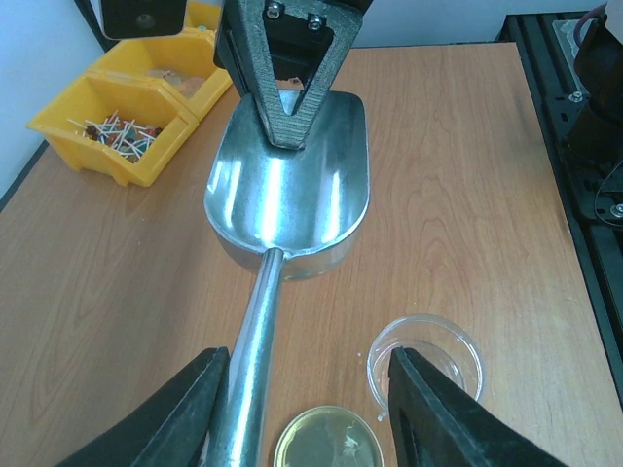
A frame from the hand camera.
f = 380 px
How far is the metal scoop @ (287, 204) from the candies @ (115, 134)?
1: 475mm 2: 948mm
1: 475mm
Where along the depth axis is the surface at (126, 226), counting from the camera?
1: 224mm 2: 470mm 3: 987mm
2: 470mm
Depth to the yellow bin @ (58, 121), please.
1: 242mm 2: 511mm
2: 511mm
Compute the depth of the candies @ (115, 134) in camera coordinates.
1: 1379mm 2: 862mm 3: 336mm 4: 538mm
4: 538mm
What distance separates the surface at (422, 68) from the camera?
1: 571mm 2: 320mm 3: 180mm
1: 571mm
please estimate depth for the metal scoop @ (287, 204)
1: 166mm 2: 96mm
1: 166mm
